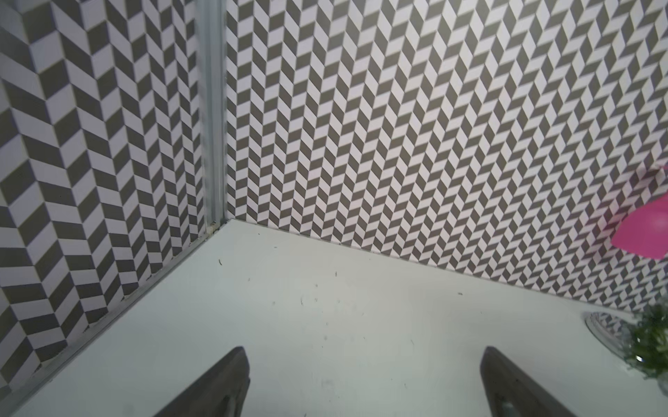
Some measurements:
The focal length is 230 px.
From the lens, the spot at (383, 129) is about 0.462 m away.
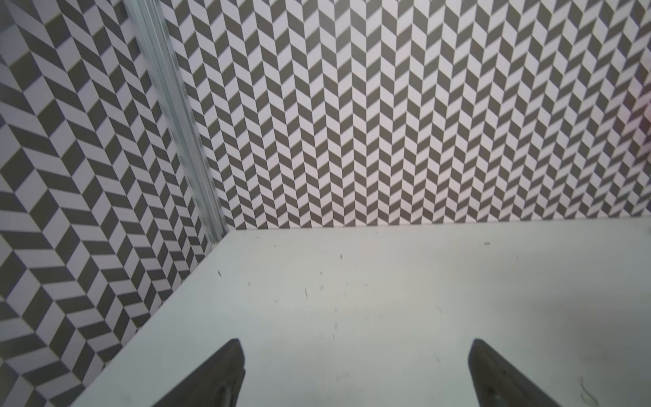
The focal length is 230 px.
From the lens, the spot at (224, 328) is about 0.270 m away.
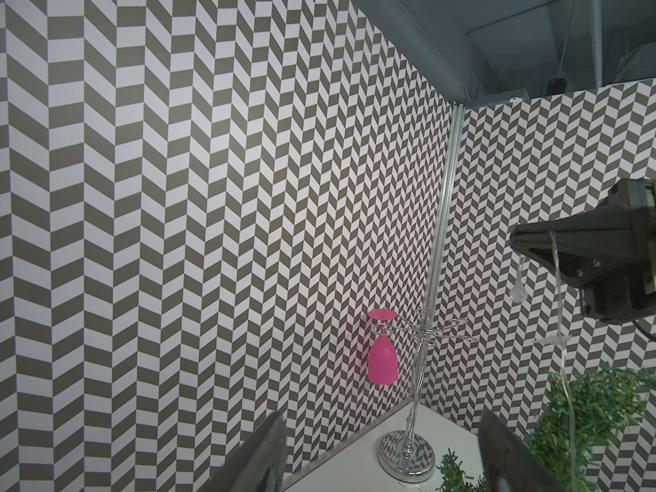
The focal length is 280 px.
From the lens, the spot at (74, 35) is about 0.336 m away.
